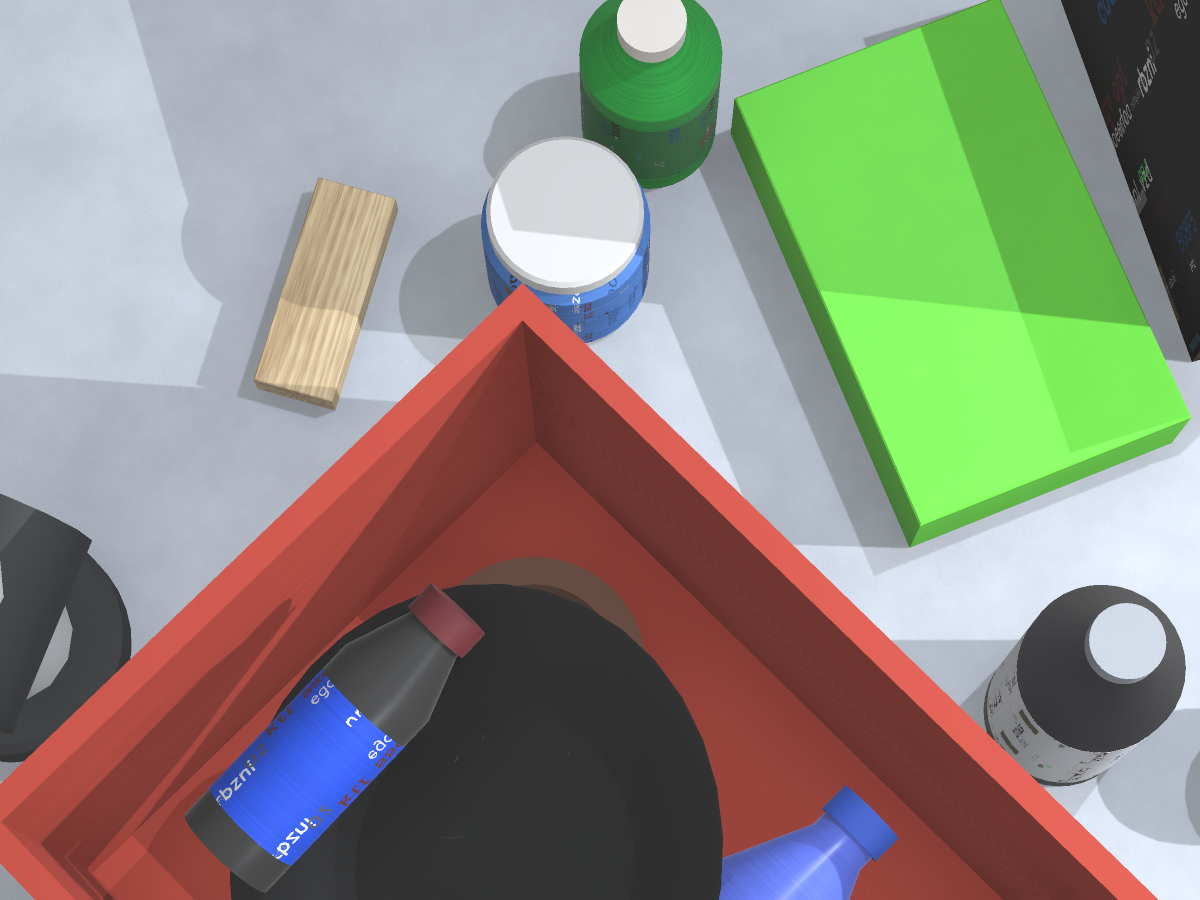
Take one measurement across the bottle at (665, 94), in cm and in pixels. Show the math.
Actual span ~ 6.1 cm
Opposite edges: (580, 94), (718, 94)
Span in the image = 718 - 580 = 138 px
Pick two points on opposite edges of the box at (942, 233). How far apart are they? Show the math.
Actual span ~ 21.8 cm
Opposite edges: (863, 49), (1053, 489)
Span in the image = sqrt((1053 - 863)**2 + (489 - 49)**2) = 479 px
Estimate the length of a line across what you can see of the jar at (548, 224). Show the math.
Actual span ~ 8.0 cm
Opposite edges: (486, 197), (648, 267)
Span in the image = sqrt((648 - 486)**2 + (267 - 197)**2) = 176 px
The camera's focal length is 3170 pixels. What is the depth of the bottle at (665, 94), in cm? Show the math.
Depth = focal length * actual span / span in the image = 3170 * 6.1 / 138 = 140.1 cm
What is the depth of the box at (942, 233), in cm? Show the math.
Depth = focal length * actual span / span in the image = 3170 * 21.8 / 479 = 144.3 cm
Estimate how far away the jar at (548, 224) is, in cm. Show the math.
Depth = focal length * actual span / span in the image = 3170 * 8.0 / 176 = 144.1 cm
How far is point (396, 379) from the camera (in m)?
1.469
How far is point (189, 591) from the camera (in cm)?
144.8
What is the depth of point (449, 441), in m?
1.313
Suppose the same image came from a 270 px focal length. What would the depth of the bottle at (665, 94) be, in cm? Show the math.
Depth = focal length * actual span / span in the image = 270 * 6.1 / 138 = 11.9 cm
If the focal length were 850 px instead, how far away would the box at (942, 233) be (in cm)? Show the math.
Depth = focal length * actual span / span in the image = 850 * 21.8 / 479 = 38.7 cm
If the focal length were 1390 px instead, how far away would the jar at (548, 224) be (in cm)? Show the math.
Depth = focal length * actual span / span in the image = 1390 * 8.0 / 176 = 63.2 cm
